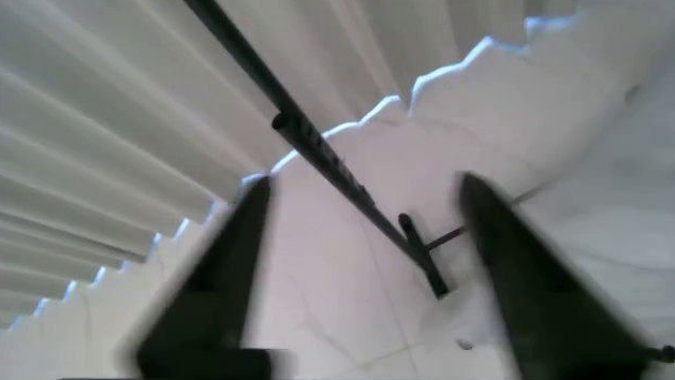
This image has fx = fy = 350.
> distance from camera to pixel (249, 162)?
1.375 m
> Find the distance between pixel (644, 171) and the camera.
0.848 m
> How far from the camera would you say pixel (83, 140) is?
1.043 m
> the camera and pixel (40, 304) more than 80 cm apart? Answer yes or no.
Yes
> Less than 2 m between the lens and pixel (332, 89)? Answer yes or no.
Yes
